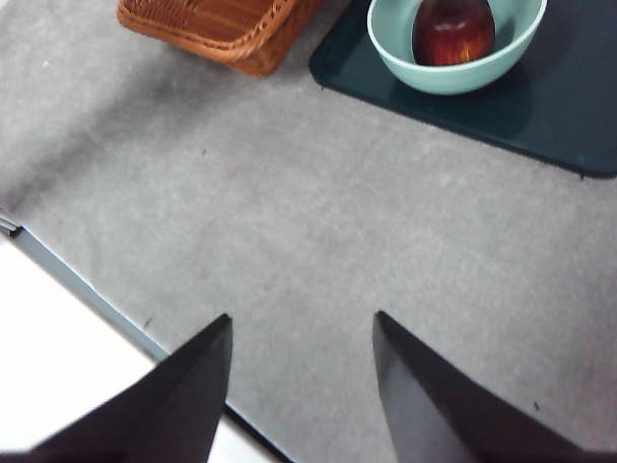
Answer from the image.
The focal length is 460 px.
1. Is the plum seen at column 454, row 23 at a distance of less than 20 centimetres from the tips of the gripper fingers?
no
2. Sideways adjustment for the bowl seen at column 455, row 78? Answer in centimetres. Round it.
right by 10
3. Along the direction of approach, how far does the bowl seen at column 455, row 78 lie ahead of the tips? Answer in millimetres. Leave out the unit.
217
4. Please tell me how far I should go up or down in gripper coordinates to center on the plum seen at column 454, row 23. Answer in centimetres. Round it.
up by 8
